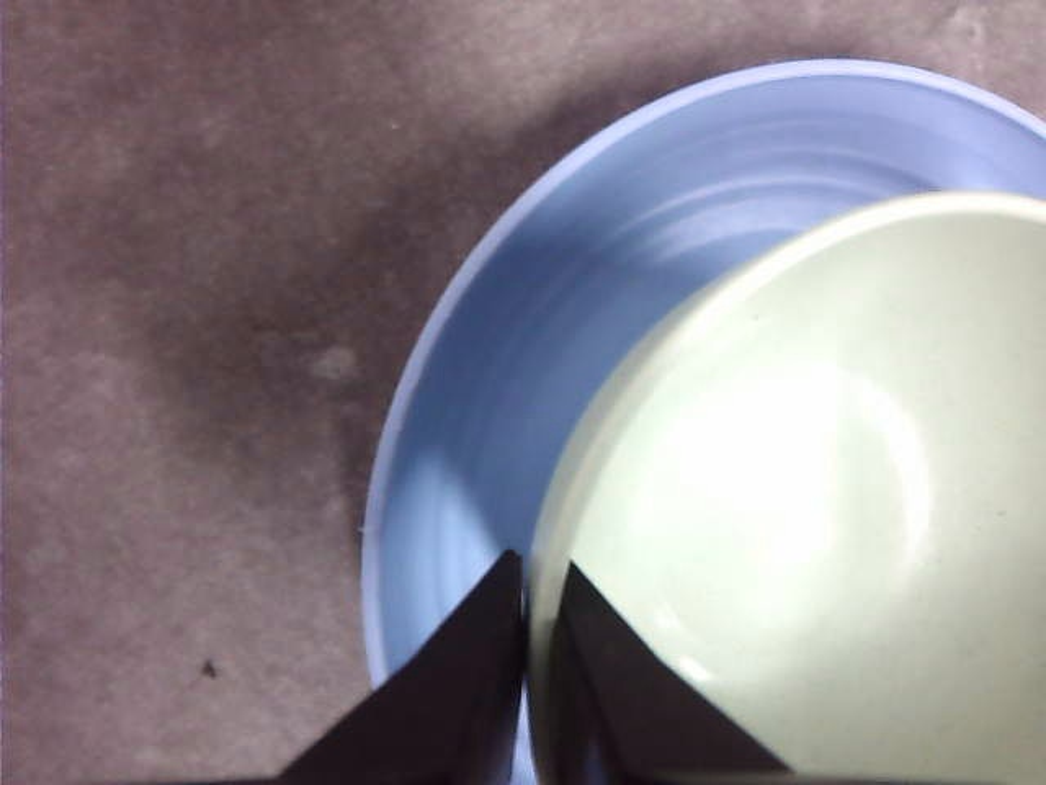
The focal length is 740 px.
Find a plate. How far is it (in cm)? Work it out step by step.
Pixel: (525, 344)
Edges: (367, 496), (942, 77)
Apparent size = √((942 - 367)² + (496 - 77)²) = 711 px
Real size ≈ 15.2 cm
Distance from the camera = focal length · real size / apparent size = 740 · 15.2 / 711 = 15.8 cm
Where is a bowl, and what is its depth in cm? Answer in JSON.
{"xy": [818, 489], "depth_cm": 14.4}
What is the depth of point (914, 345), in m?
0.136
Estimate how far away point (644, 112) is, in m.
0.150
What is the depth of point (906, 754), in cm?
14.2
